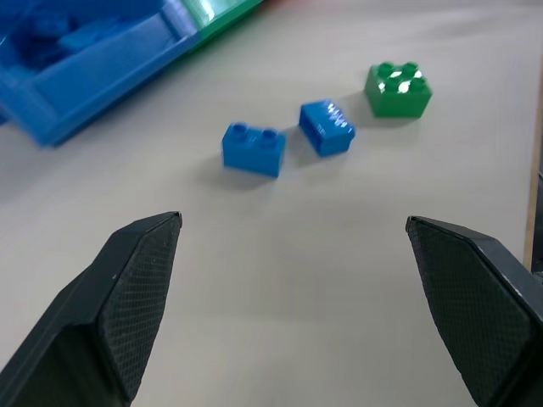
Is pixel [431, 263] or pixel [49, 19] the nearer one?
Pixel [431, 263].

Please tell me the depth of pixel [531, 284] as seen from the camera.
About 2.4 inches.

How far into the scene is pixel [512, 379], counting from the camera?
About 2.3 inches.

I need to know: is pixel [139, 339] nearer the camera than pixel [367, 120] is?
Yes.

